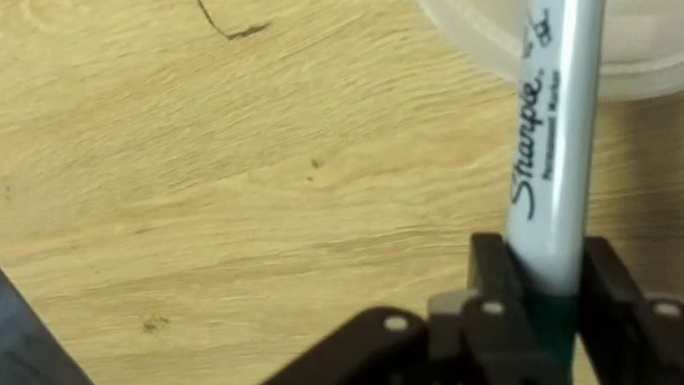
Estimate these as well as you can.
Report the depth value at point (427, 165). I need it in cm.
About 32.4cm.
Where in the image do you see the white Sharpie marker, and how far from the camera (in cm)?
(565, 95), 14.0cm
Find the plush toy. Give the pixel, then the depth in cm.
I don't see any plush toy in this image.
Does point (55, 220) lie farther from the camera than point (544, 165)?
Yes.
